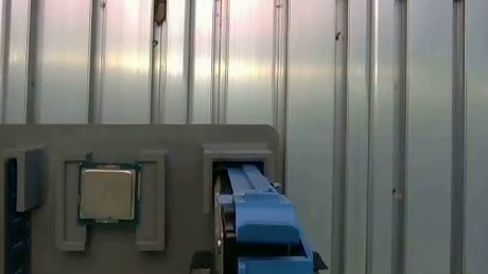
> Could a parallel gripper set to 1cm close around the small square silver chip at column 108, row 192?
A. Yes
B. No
B.
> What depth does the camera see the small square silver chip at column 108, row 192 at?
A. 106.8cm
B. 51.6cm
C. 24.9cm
C.
